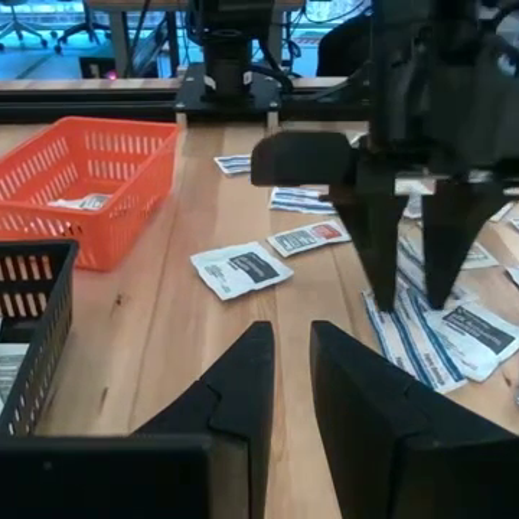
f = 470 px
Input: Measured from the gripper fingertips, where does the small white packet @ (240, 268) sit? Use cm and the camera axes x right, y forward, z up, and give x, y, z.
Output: (-1.8, 22.0, 1.6)
